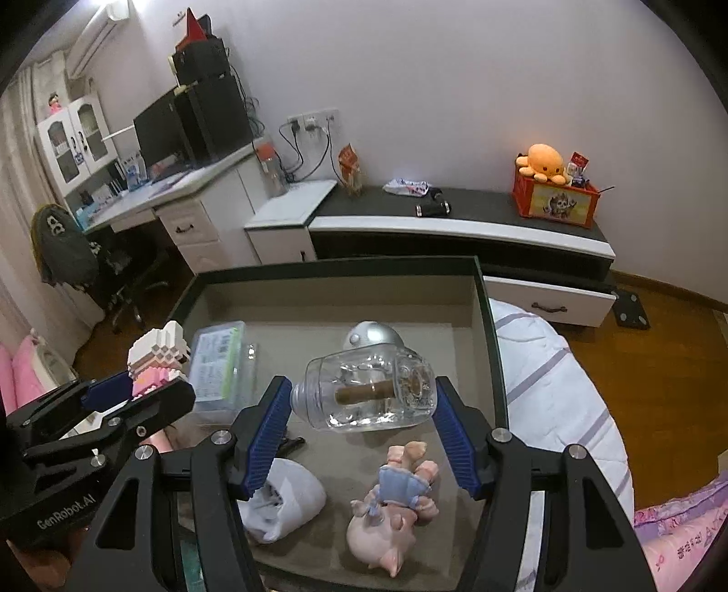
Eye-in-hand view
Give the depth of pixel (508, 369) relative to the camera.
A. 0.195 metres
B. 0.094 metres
A. 0.195 metres
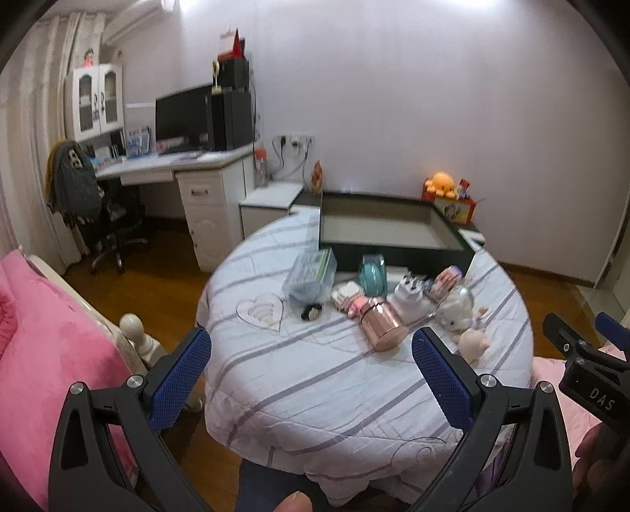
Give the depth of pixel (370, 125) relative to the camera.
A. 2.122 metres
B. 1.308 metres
B. 1.308 metres
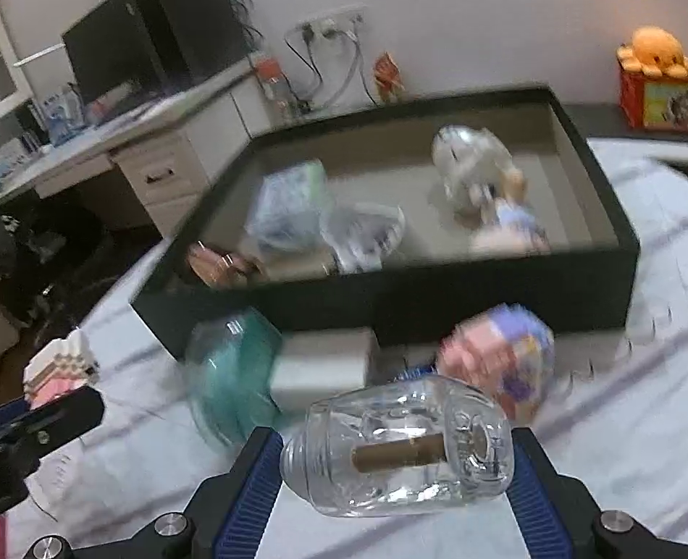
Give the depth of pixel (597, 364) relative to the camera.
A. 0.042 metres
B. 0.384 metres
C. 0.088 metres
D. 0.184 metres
D. 0.184 metres
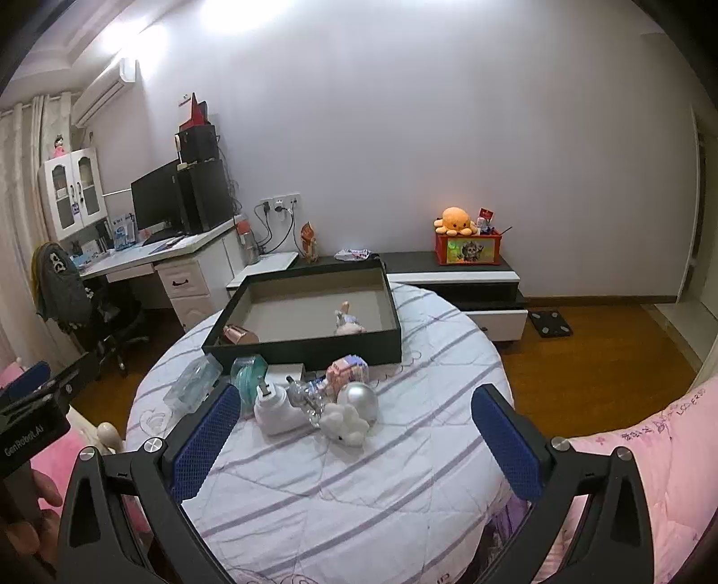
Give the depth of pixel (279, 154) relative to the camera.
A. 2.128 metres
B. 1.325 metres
B. 1.325 metres
